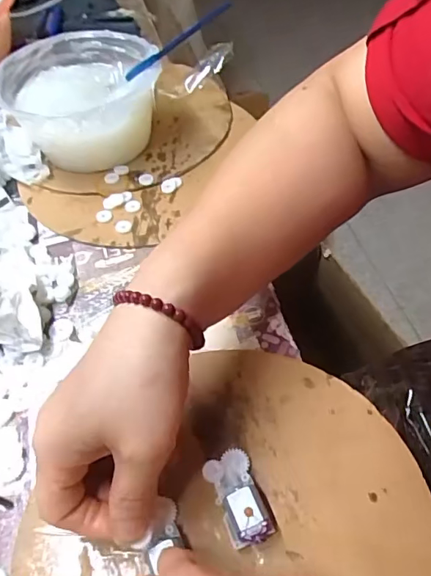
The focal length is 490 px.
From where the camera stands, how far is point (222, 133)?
492mm

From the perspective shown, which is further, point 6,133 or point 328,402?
point 6,133

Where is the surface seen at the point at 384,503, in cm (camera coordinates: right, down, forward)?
(9.5, 12.1, 26.5)

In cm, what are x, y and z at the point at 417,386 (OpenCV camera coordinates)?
(16.9, 8.2, 39.5)

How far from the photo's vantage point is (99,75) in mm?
498

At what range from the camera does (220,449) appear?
29.3cm

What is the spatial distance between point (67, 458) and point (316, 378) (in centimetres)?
16.4

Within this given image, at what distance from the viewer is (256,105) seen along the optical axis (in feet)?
4.363

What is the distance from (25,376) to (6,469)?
0.206 ft

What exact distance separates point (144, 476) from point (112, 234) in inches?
9.35

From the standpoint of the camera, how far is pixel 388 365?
426mm

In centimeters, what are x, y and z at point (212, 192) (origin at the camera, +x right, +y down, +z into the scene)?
(-0.2, -5.3, 27.3)

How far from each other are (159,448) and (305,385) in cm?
12.5

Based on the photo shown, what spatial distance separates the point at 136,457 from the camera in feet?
0.720

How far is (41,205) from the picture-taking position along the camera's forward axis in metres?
0.445

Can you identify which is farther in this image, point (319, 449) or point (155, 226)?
point (155, 226)

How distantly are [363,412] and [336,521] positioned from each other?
0.069 meters

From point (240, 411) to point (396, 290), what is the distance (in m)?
1.076

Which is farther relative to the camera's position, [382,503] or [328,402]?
[328,402]

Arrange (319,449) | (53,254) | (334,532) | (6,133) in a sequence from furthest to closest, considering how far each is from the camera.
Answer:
(6,133), (53,254), (319,449), (334,532)

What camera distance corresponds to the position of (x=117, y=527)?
0.791 feet

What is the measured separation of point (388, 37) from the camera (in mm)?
259

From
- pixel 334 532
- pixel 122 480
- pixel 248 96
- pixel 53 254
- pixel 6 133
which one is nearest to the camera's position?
pixel 122 480
